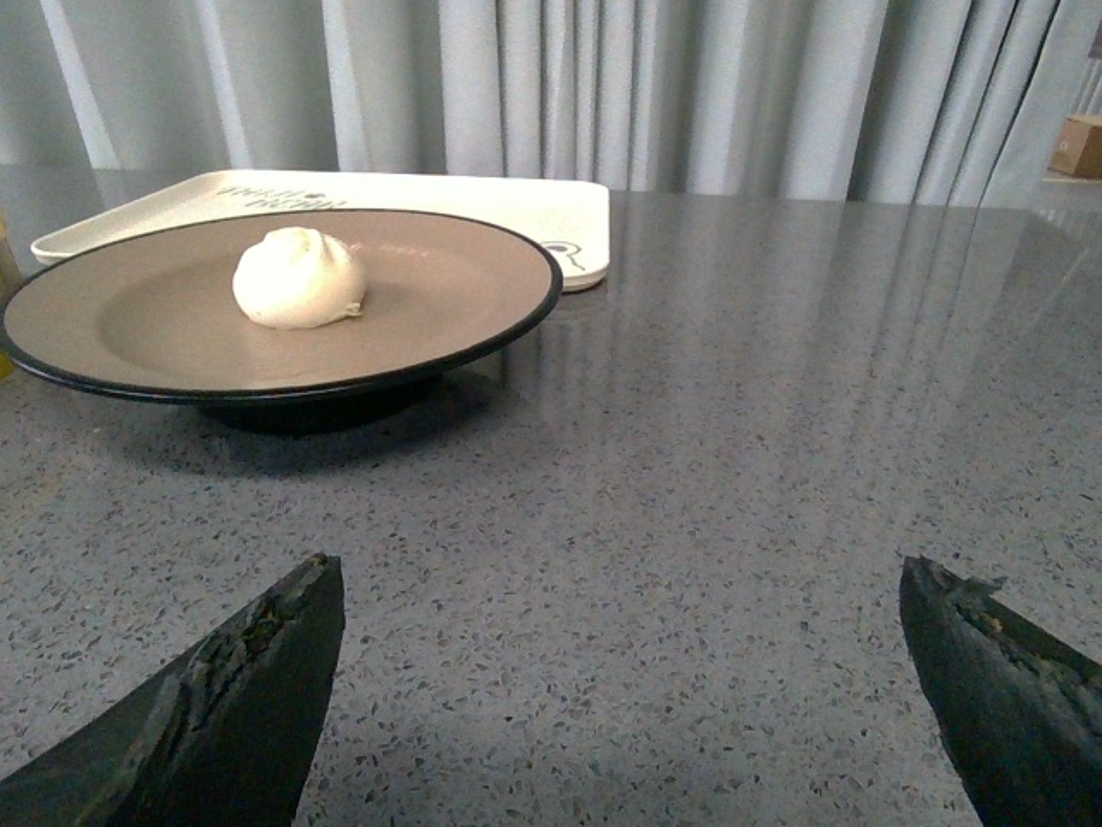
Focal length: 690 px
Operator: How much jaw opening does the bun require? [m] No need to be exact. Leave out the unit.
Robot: 0.06
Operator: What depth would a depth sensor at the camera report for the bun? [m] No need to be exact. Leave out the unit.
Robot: 0.29
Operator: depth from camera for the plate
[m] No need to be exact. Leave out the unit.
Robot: 0.24
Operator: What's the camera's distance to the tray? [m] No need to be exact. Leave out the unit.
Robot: 0.60
